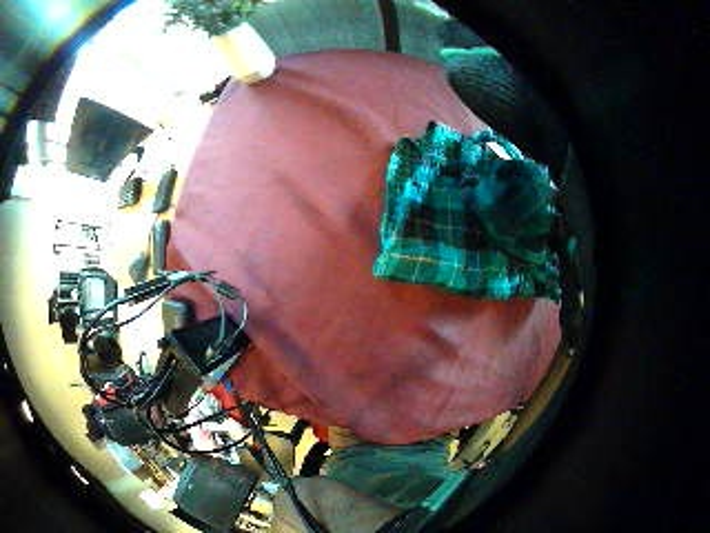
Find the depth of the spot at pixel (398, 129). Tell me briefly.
The spot at pixel (398, 129) is at a depth of 15.4 centimeters.
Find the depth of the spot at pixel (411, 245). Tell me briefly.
The spot at pixel (411, 245) is at a depth of 13.5 centimeters.
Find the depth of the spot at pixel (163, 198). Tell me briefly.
The spot at pixel (163, 198) is at a depth of 36.4 centimeters.
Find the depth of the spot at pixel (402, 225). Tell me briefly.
The spot at pixel (402, 225) is at a depth of 13.7 centimeters.
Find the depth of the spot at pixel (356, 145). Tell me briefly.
The spot at pixel (356, 145) is at a depth of 17.1 centimeters.
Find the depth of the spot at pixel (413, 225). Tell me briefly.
The spot at pixel (413, 225) is at a depth of 13.7 centimeters.
